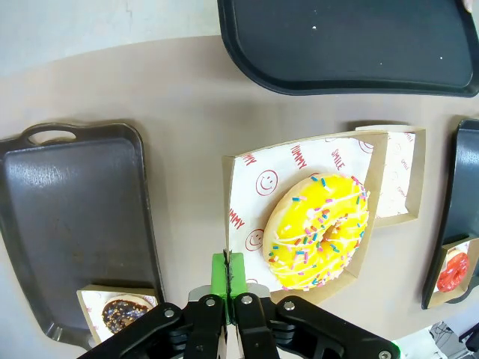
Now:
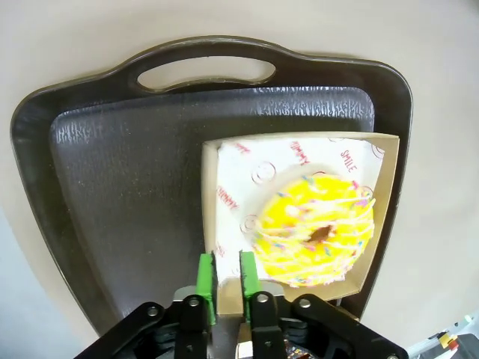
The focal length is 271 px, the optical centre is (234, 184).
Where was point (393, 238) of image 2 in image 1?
[186, 242]
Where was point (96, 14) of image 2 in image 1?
[16, 108]
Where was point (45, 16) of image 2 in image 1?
out of view
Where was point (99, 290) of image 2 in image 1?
[19, 252]
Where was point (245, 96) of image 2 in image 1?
[69, 147]
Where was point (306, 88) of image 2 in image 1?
[95, 141]
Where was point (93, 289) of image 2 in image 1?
[16, 251]
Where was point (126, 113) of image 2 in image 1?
[27, 155]
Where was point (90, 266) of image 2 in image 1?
[15, 236]
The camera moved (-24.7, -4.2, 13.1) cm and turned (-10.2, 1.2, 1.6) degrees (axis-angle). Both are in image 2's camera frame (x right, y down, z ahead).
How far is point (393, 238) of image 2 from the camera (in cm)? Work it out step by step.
In image 1: (186, 242)
Lens distortion: too large to triangulate
Depth by eye ≈ 25.4 cm
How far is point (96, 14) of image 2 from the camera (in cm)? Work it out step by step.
In image 1: (16, 108)
Lens distortion: too large to triangulate
Depth by eye ≈ 14.3 cm
